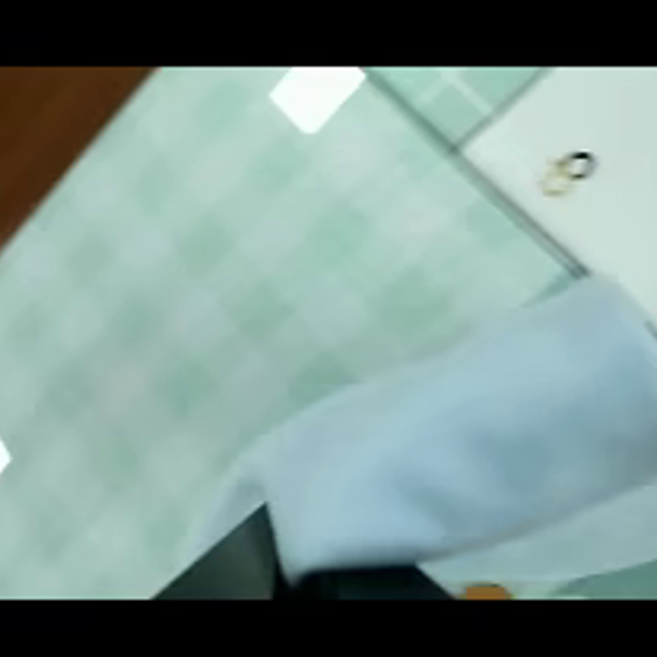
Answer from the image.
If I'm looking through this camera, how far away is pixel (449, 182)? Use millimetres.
518 millimetres.
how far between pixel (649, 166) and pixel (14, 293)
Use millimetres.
513 millimetres.
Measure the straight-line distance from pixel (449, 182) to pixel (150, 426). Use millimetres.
291 millimetres.
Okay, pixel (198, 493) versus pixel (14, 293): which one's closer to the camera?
Pixel (198, 493).
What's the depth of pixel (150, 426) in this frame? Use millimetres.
566 millimetres.
